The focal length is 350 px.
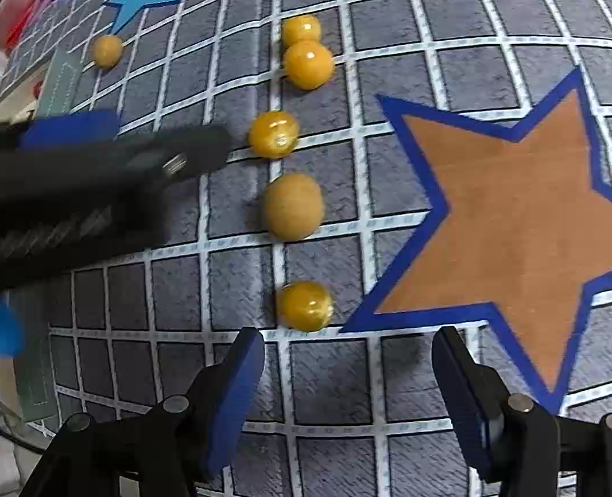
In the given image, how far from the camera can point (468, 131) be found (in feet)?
0.44

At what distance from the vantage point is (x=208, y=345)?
160 mm

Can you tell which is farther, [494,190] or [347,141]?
[347,141]

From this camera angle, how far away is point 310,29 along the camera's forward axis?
14.9 cm

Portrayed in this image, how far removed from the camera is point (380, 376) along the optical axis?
13.2 centimetres

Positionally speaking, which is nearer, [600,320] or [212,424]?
[212,424]

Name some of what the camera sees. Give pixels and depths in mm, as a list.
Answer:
- orange star [516, 221]: 123 mm

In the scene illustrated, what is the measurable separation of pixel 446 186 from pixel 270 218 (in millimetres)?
72

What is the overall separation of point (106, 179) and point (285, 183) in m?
0.08

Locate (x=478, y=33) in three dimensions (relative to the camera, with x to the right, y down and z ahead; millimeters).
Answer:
(81, -106, 135)

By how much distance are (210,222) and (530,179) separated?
0.14 m

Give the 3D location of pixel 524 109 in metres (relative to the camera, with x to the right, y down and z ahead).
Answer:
(0.095, -0.062, 0.126)

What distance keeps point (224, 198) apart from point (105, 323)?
0.358 ft

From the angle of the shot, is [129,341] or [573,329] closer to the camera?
[573,329]

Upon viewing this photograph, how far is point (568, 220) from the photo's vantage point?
115mm

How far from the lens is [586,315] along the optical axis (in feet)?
0.35

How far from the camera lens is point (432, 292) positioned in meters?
0.13

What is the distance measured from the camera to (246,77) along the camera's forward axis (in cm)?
17.1
